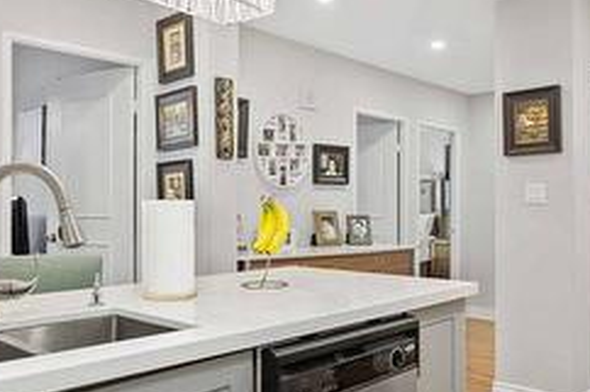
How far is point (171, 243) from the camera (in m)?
1.765
